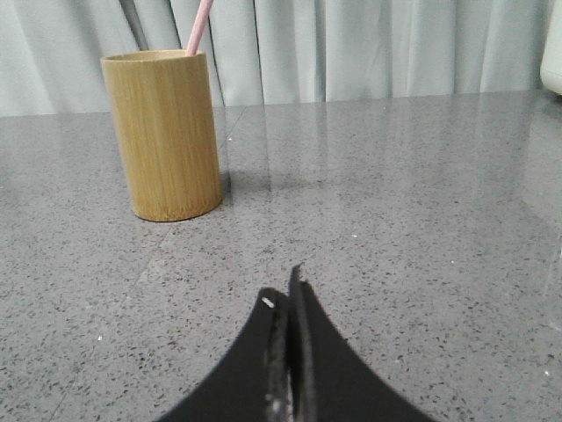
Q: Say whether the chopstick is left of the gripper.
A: Yep.
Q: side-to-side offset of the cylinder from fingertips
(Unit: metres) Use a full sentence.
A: The lateral move that lines the hand up with the cylinder is 0.092 m to the left.
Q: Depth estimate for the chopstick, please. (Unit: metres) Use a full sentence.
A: Relative to the camera, the chopstick sits at a depth of 0.325 m.
